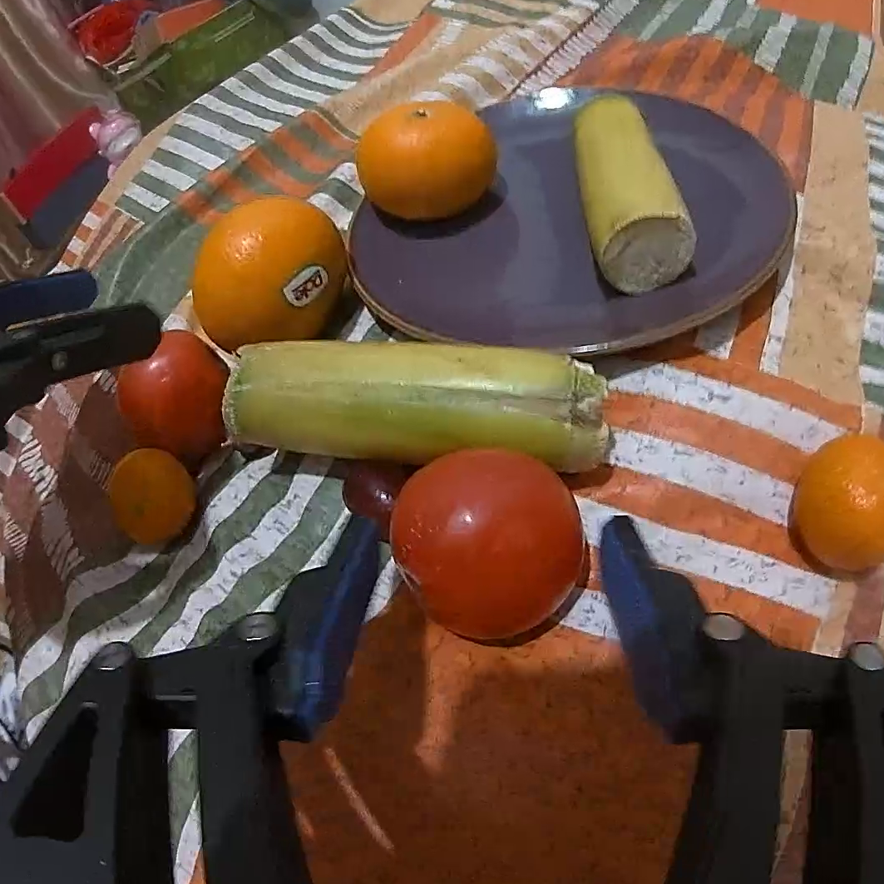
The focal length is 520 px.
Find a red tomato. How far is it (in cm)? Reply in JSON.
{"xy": [484, 526], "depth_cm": 10.3}
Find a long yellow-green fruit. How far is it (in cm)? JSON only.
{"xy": [341, 398], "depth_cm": 13.5}
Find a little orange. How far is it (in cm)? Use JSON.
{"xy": [854, 507], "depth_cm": 10.0}
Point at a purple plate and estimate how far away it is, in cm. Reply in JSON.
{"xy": [507, 271], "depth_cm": 19.7}
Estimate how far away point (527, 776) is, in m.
0.10
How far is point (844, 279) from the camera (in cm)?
16.0
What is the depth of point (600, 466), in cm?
14.3
